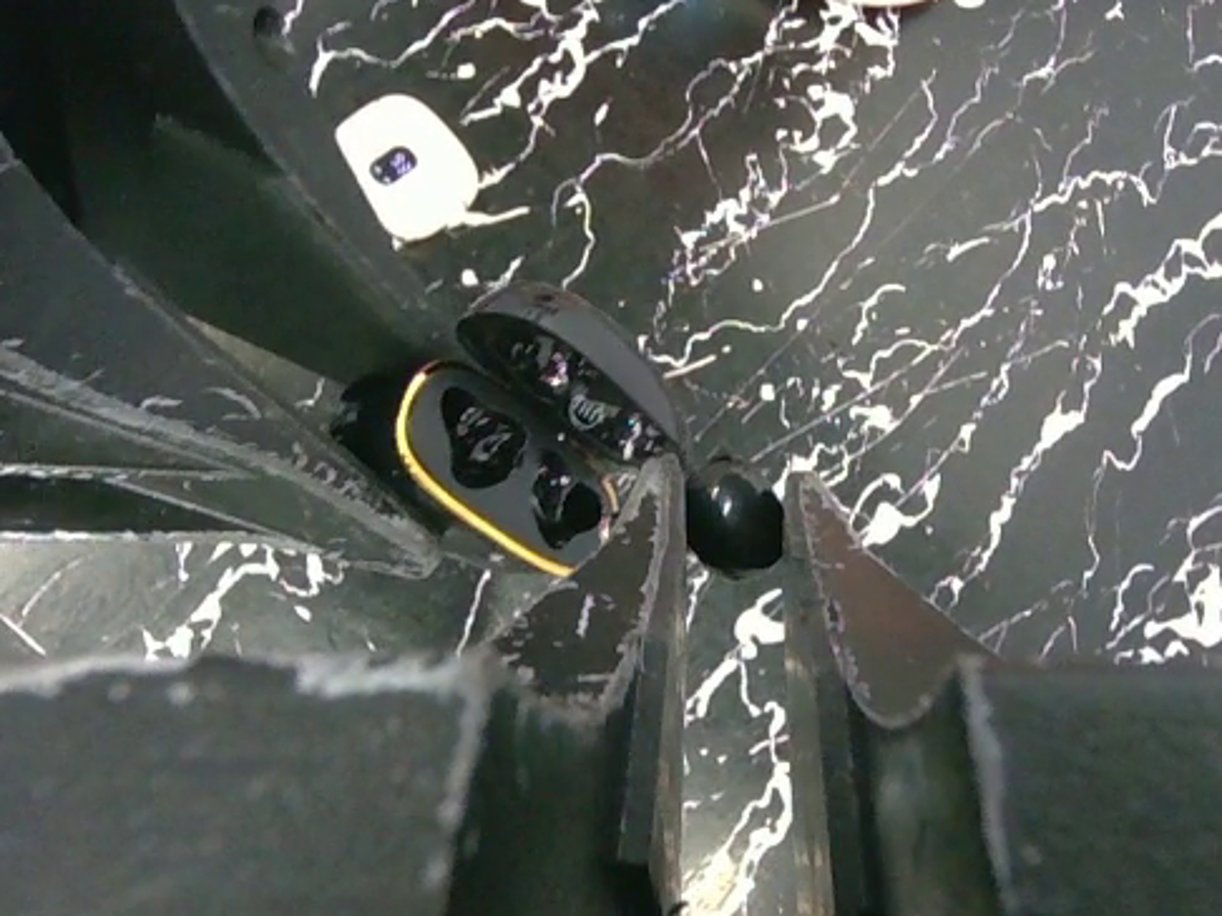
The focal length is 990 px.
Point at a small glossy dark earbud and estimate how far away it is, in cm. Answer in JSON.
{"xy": [730, 507], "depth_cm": 14.3}
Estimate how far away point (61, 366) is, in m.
0.110
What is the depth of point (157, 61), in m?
0.128
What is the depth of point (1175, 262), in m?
0.535
